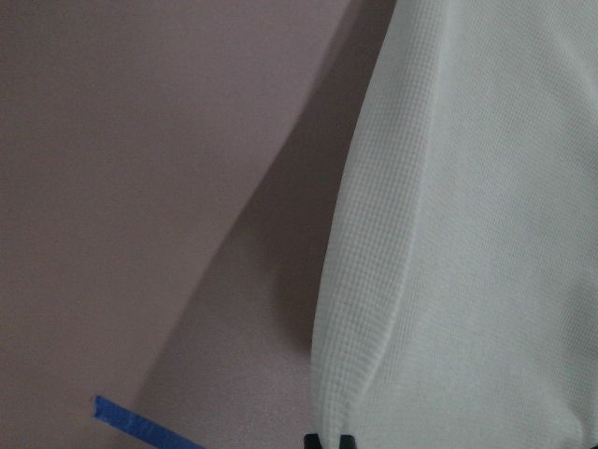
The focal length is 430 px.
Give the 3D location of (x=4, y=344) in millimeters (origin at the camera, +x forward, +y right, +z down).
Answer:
(194, -132, 53)

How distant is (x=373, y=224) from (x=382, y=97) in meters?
0.06

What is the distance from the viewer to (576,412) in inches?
10.18

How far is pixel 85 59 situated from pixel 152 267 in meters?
0.10

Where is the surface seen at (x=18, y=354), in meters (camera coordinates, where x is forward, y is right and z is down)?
(0.195, -0.127, 0.058)

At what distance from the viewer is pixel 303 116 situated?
22.0cm

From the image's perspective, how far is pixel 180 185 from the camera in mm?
209

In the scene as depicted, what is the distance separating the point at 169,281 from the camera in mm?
209

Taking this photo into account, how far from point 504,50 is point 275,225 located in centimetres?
16.2

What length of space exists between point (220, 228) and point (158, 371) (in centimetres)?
7.5

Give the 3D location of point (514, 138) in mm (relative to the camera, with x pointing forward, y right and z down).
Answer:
(247, 122, -50)

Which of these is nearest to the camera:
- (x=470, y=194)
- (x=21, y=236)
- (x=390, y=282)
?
(x=390, y=282)

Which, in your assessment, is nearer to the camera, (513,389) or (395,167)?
(395,167)

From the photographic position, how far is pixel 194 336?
213 millimetres

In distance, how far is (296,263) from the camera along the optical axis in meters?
0.22

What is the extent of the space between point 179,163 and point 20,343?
0.357 ft

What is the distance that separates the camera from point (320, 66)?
8.73 inches

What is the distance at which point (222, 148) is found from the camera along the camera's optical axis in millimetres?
212

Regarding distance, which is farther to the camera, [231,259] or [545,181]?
[545,181]

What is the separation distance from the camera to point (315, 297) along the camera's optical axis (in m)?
0.23

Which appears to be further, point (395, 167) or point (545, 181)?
point (545, 181)

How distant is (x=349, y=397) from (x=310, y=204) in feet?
0.33

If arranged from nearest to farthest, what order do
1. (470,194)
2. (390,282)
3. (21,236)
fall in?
1. (390,282)
2. (21,236)
3. (470,194)
